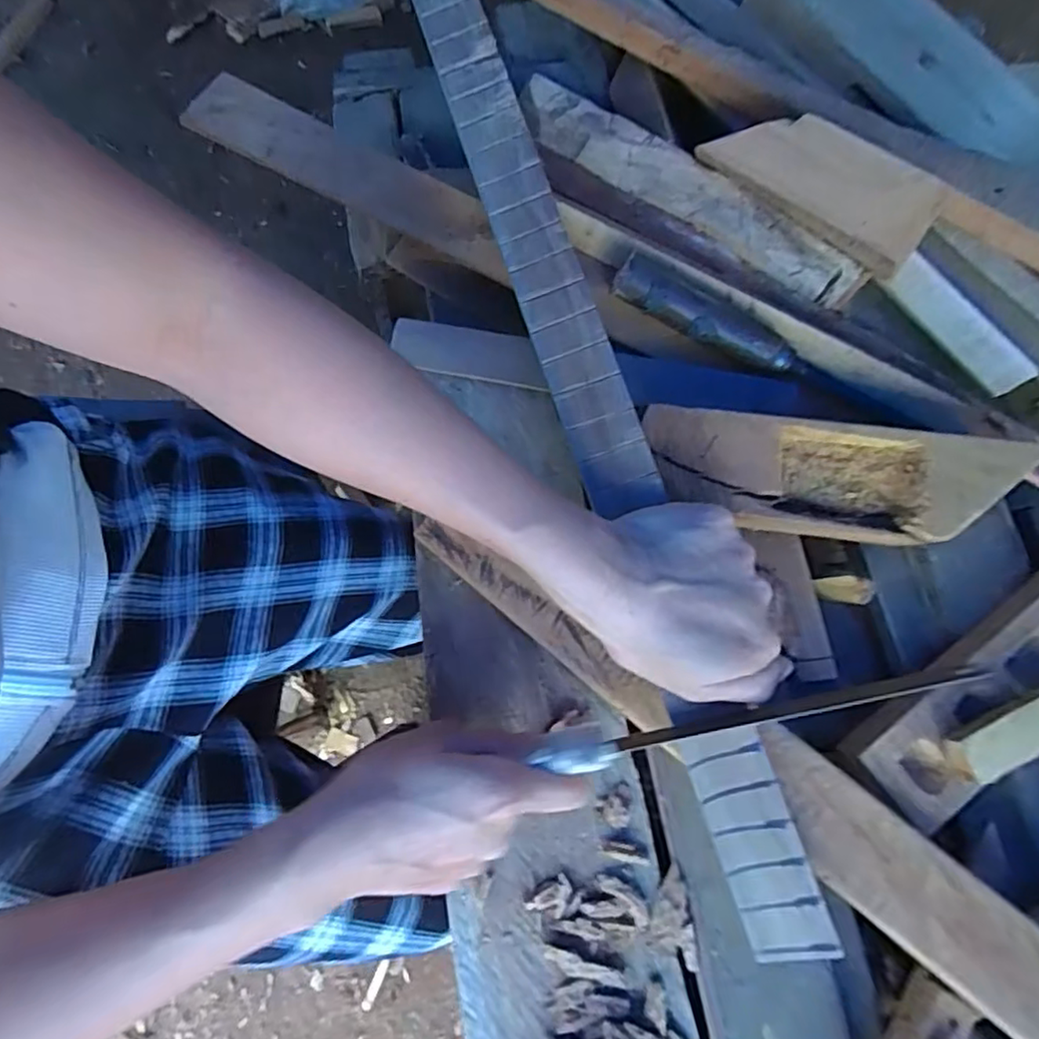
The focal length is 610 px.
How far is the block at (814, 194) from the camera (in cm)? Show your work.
Edges: (709, 142), (900, 268)
Physical span: about 15.1 cm
Apparent span = sqrt((900 - 709)^2 + (268 - 142)^2) = 229 px
Depth = focal length * physical span / apparent span = 610 * 15.1 / 229 = 40.2 cm
